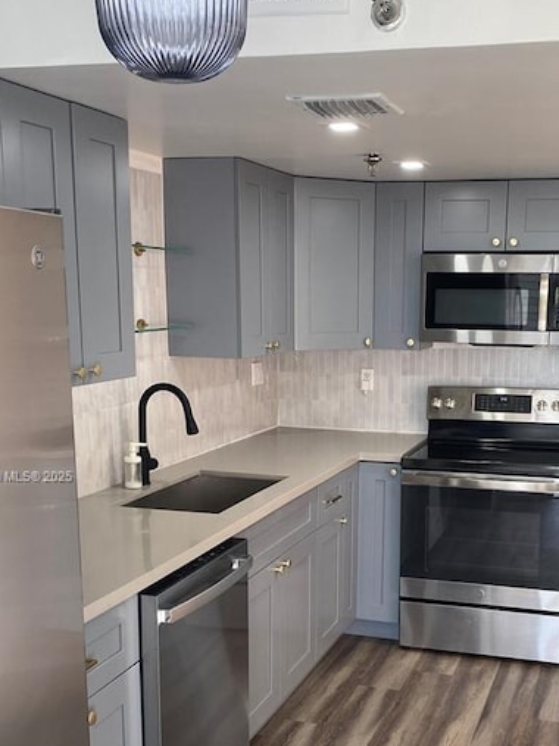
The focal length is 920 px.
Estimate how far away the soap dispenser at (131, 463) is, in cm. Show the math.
Endpoints: (133, 442), (133, 490)
Actual size ≈ 17.7 cm
Size in pixels = 490 - 442 = 48 px
Distance = focal length · actual size / size in pixels = 920 · 17.7 / 48 = 339.2 cm
